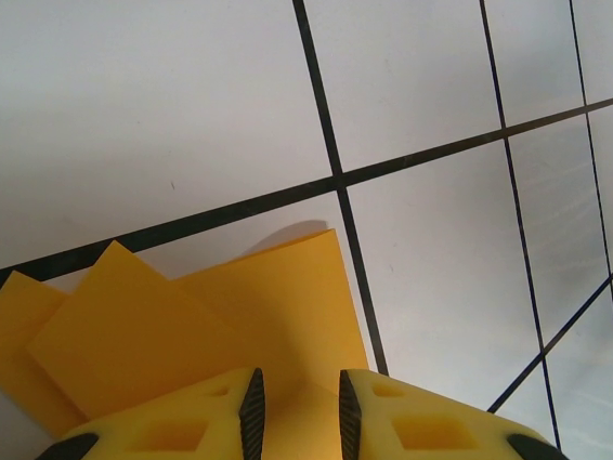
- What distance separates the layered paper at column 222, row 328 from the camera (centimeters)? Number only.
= 8.8
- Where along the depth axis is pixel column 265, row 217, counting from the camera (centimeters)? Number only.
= 10.2
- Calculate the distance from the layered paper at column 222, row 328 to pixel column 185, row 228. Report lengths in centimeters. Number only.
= 2.2
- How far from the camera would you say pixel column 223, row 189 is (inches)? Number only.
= 3.7
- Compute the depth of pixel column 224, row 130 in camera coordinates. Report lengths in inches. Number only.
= 3.8
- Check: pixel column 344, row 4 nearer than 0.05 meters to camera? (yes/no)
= no
